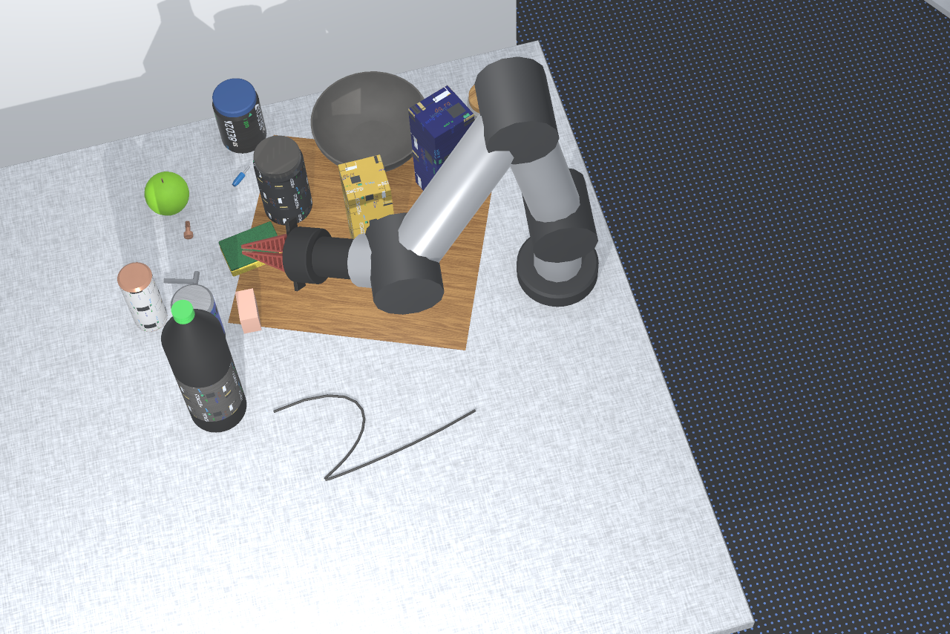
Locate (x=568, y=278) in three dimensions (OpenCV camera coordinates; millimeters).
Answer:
(148, -60, 2609)

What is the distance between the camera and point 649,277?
3704 mm

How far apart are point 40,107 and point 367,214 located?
76.5 cm

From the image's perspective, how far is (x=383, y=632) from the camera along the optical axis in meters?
2.381

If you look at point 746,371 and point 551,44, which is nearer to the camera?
point 746,371

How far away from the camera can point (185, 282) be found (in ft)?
8.726

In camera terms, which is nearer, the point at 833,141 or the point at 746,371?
the point at 746,371

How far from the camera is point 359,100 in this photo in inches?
110.46

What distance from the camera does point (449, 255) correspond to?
267.9 centimetres

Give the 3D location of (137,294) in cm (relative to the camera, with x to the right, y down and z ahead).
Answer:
(-51.2, -3.4, 251.7)

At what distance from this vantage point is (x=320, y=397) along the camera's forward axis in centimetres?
255.9

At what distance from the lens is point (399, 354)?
2.595 meters

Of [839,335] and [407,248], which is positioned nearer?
[407,248]

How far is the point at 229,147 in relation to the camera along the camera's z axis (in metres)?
2.772

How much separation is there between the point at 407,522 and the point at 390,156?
0.651 meters

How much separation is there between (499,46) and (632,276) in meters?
0.752

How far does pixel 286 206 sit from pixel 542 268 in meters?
0.425

